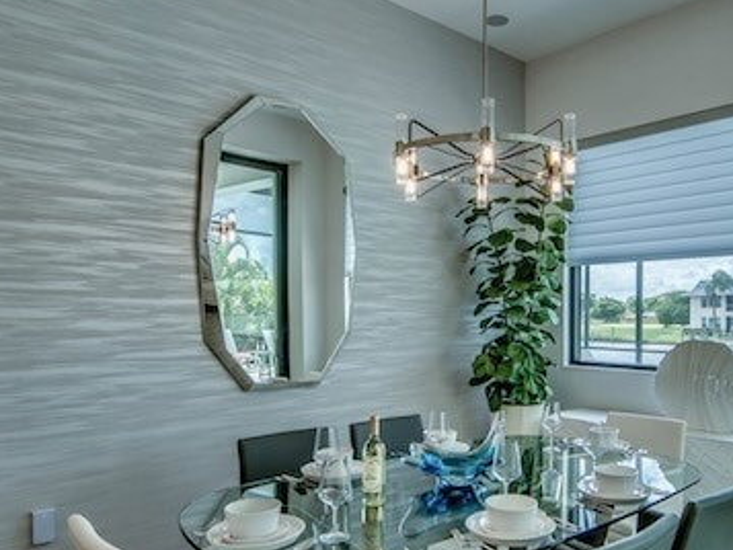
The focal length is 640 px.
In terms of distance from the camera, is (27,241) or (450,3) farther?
(450,3)

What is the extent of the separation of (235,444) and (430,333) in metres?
1.46

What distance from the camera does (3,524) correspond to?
9.48 feet

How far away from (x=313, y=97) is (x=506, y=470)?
2.46 m

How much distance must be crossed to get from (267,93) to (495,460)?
7.78ft

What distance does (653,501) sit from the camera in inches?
79.1

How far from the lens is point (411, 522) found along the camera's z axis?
1.94m

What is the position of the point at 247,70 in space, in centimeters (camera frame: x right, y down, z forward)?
(-60, -107, 362)

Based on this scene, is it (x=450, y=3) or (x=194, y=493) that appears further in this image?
(x=450, y=3)

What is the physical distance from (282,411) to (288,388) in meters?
0.13

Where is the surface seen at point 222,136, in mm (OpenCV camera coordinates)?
(-701, -695, 3483)

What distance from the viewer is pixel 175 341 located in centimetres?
332

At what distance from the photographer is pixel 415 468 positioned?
2.56 meters

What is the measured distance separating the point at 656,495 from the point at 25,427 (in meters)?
2.59

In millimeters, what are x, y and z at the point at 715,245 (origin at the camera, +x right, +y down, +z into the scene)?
(2164, -189, 3671)

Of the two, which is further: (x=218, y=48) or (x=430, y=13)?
(x=430, y=13)

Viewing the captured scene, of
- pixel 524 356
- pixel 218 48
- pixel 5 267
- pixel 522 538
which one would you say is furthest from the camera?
pixel 524 356

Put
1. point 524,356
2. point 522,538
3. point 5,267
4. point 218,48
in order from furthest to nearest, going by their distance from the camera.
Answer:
point 524,356, point 218,48, point 5,267, point 522,538

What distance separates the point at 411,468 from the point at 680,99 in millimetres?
2949

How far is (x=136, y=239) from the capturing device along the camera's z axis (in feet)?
10.7

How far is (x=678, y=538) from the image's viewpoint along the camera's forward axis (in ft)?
5.49

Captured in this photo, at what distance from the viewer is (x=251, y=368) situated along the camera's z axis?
3.52 m

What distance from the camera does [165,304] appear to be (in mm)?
3307
